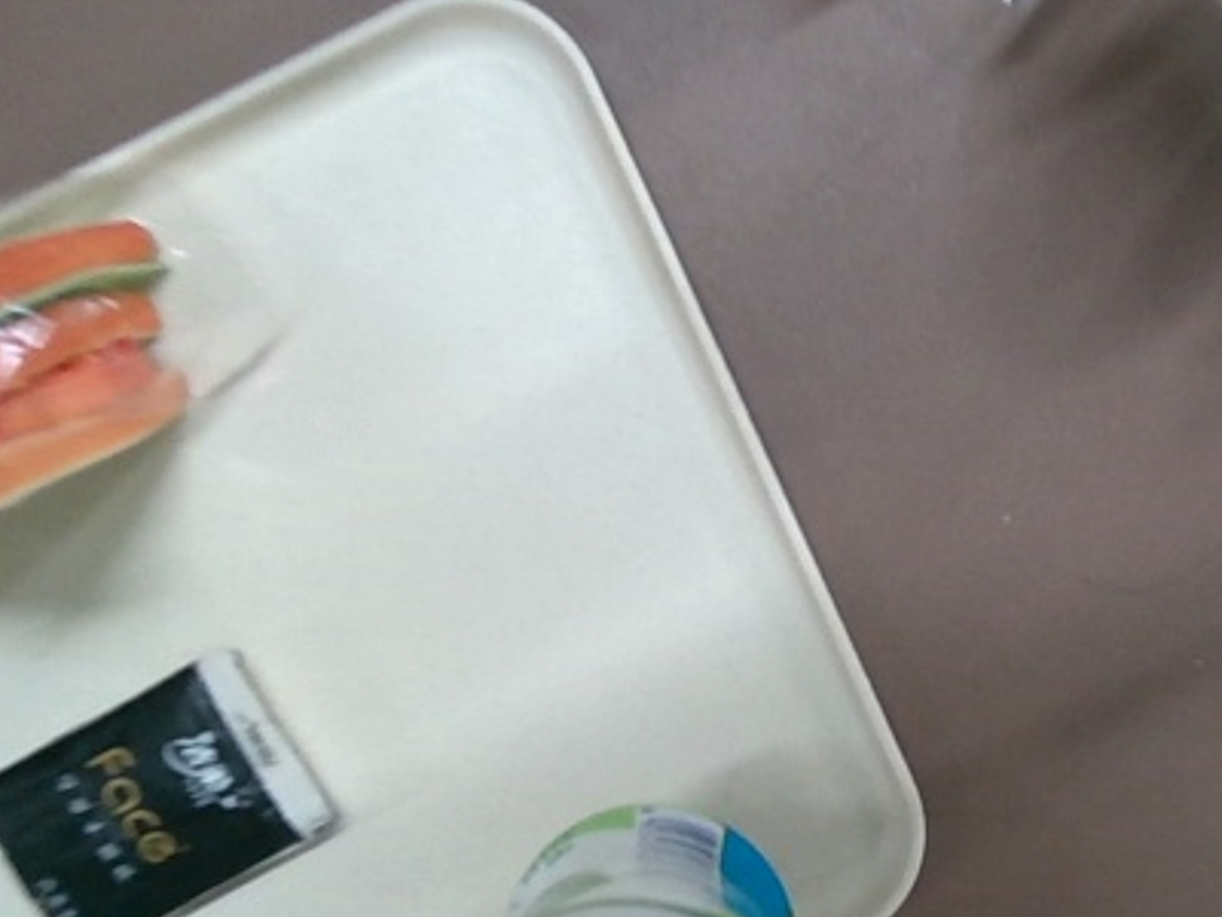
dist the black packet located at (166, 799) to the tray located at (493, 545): 104 mm
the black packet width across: 74 mm
